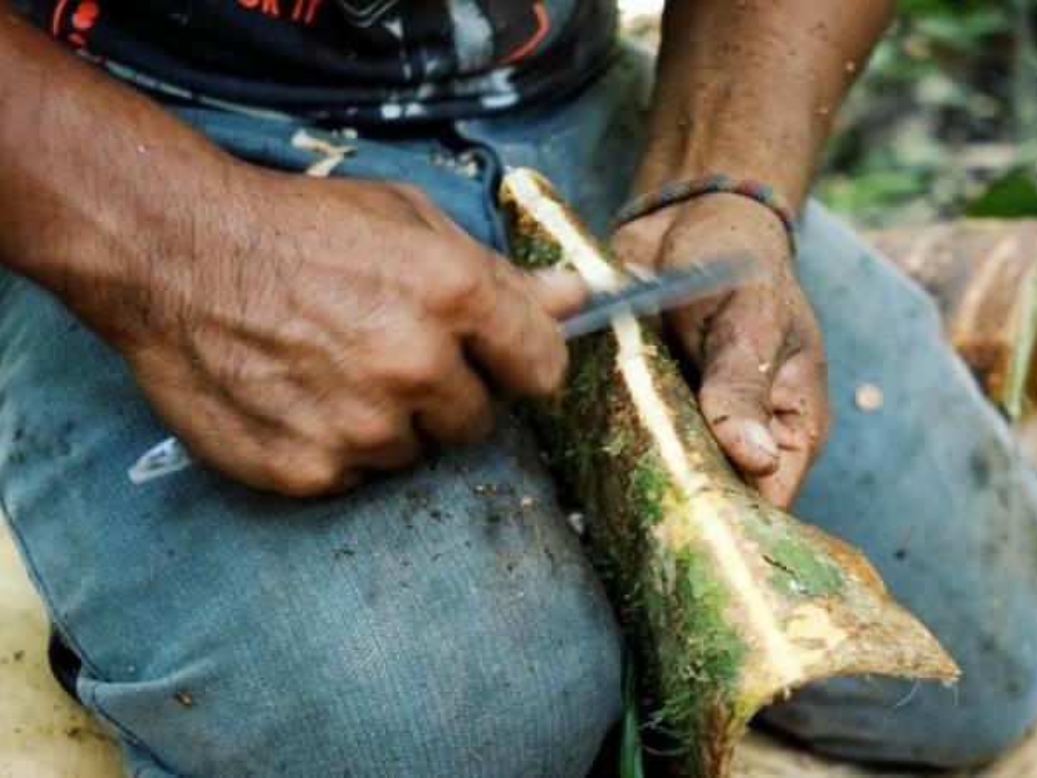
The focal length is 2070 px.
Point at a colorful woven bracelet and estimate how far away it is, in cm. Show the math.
Position in the image: (711, 187)
Edge pixels: (619, 208), (794, 210)
Apparent span = √((794 - 619)² + (210 - 208)²) = 175 px
Real span ≈ 6.5 cm
Depth = focal length · real span / apparent span = 2070 · 6.5 / 175 = 76.9 cm
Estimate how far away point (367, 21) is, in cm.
73.9
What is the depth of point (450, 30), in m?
0.760
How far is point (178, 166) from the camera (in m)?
0.630
